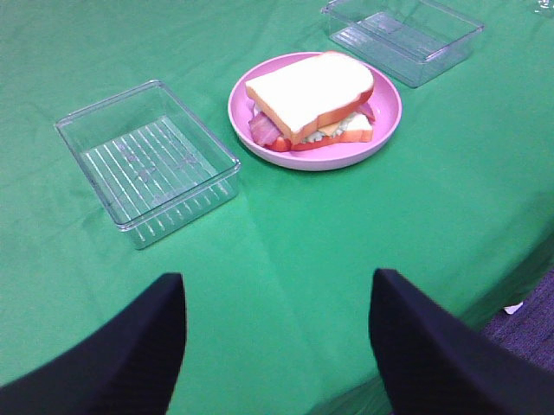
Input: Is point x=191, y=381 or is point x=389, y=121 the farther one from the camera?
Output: Point x=389, y=121.
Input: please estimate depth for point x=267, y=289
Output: Approximately 0.397 meters.
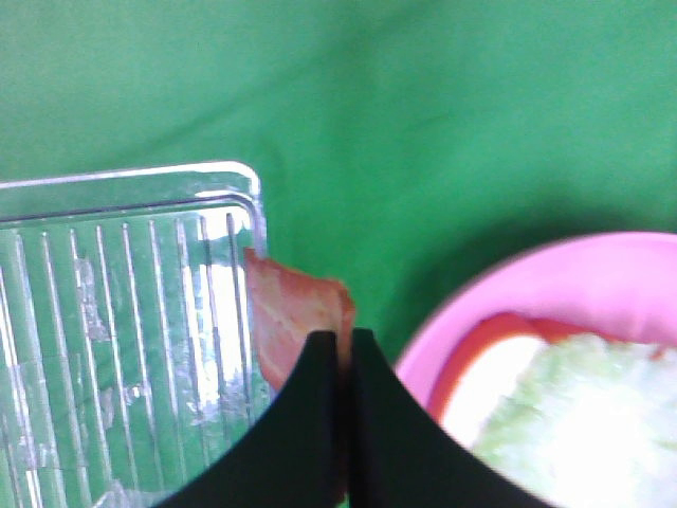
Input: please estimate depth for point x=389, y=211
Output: Approximately 0.231 meters.
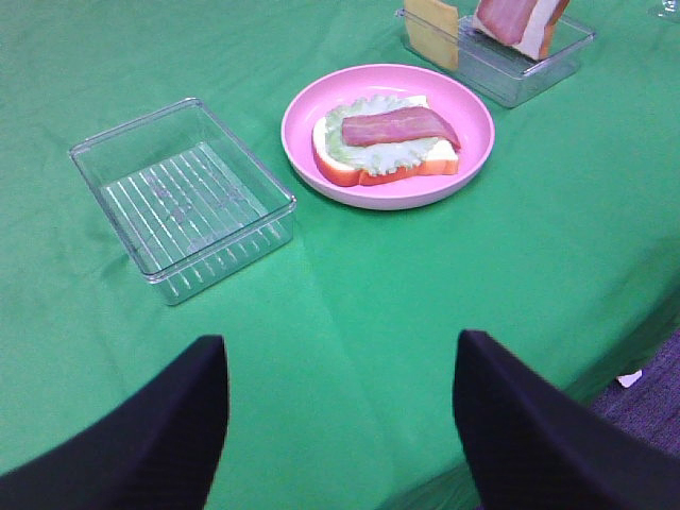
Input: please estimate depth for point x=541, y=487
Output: Approximately 0.077 meters.
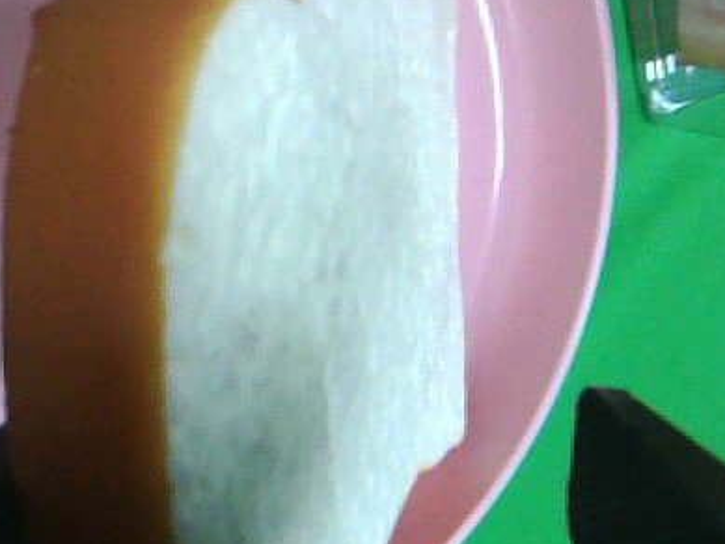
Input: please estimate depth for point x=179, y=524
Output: Approximately 0.085 meters.
